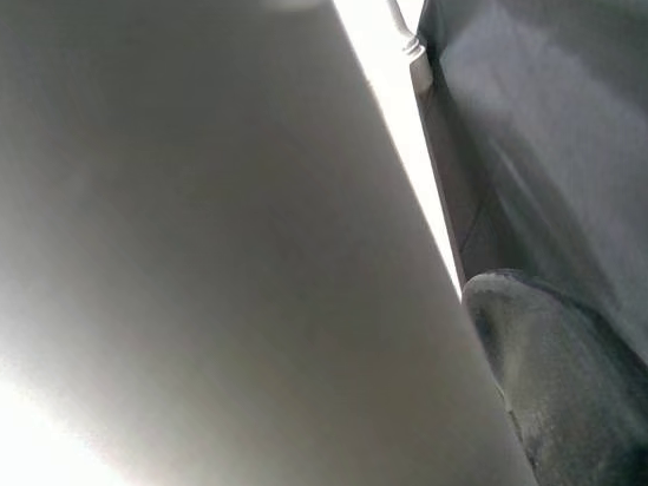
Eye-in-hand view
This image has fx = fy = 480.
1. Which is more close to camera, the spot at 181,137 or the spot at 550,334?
the spot at 181,137
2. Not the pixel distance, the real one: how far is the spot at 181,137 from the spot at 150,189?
0.006 metres
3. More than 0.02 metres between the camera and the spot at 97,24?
yes
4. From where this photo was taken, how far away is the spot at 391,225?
0.050 metres
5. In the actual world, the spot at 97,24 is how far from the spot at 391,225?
0.033 metres
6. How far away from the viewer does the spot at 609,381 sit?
0.059 metres
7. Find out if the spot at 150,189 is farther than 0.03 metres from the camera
yes
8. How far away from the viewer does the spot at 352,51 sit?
0.054 metres
